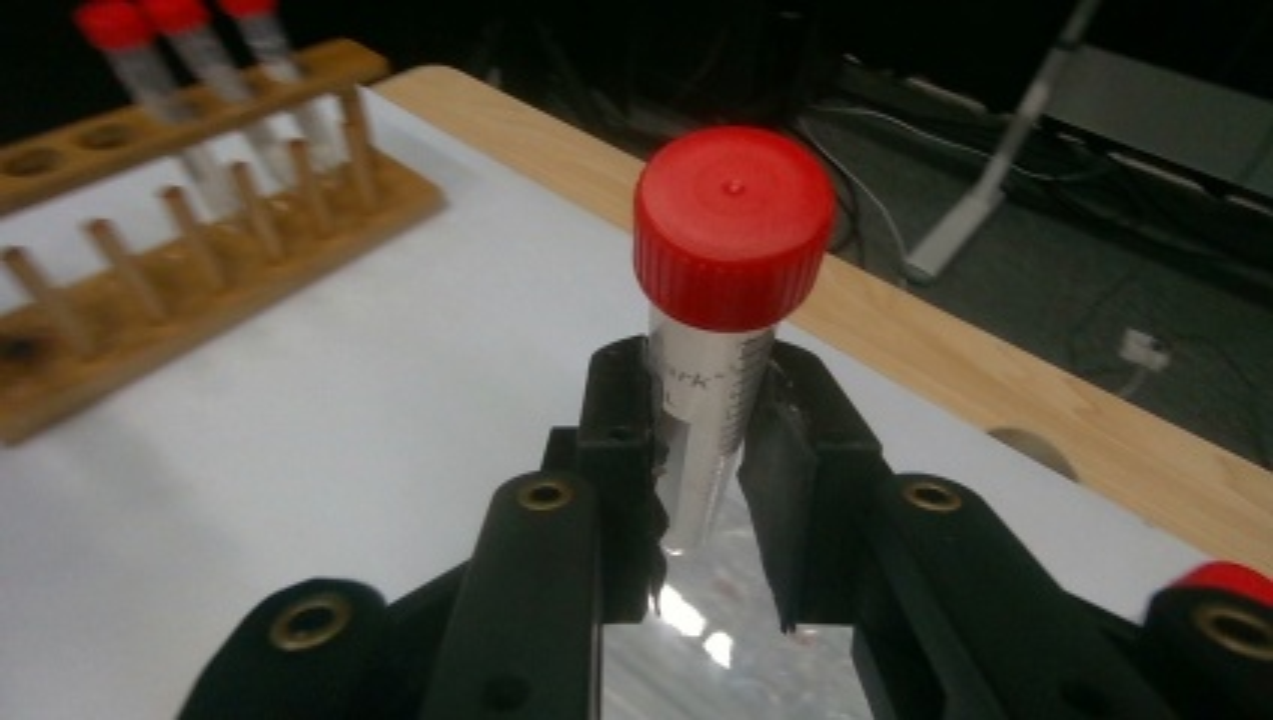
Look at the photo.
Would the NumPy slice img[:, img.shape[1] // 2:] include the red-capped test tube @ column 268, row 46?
no
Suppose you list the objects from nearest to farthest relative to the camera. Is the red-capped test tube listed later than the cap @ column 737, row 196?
yes
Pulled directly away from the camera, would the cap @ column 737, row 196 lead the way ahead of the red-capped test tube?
no
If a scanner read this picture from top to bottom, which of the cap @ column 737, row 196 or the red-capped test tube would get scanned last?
the cap
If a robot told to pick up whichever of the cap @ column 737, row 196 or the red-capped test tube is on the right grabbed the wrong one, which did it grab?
the red-capped test tube
